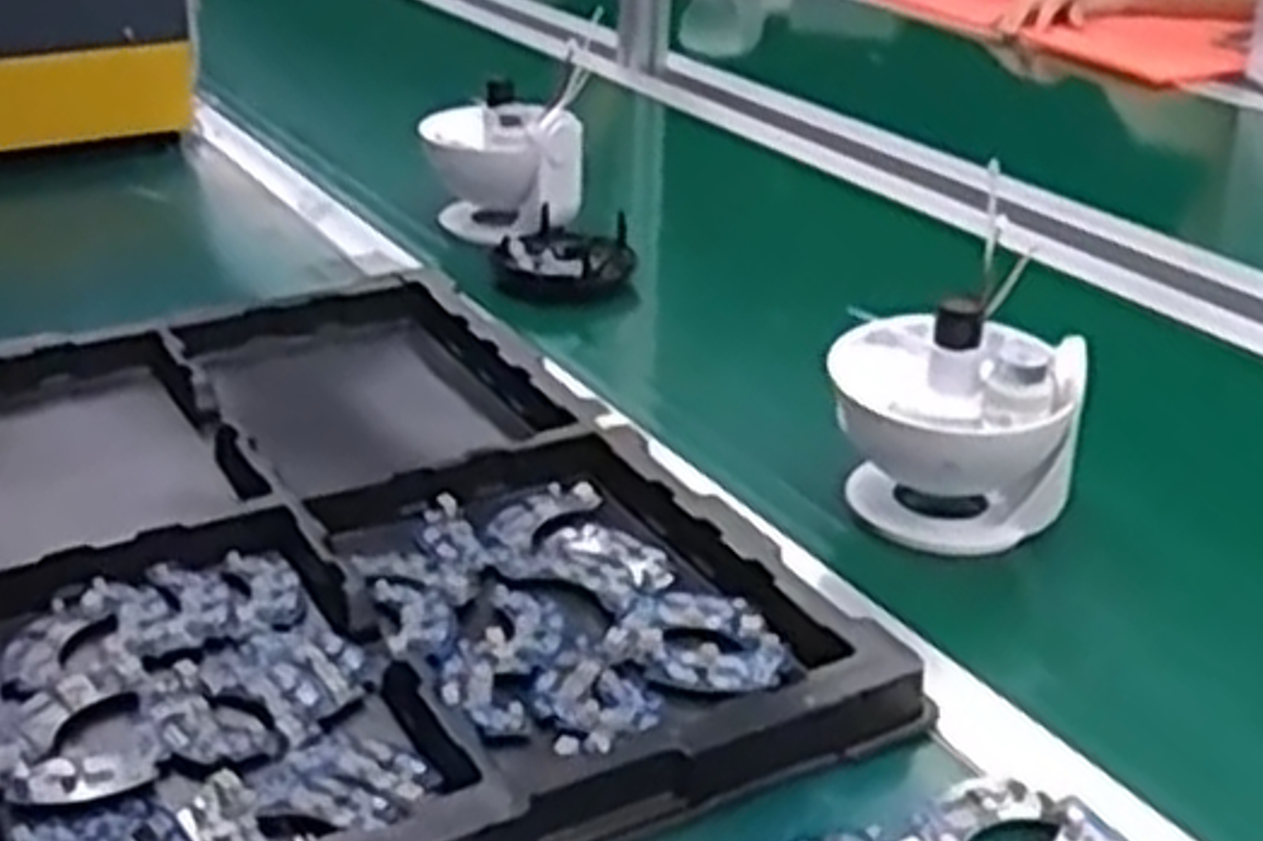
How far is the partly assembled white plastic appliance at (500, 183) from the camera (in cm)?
117.6
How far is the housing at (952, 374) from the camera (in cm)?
80.0
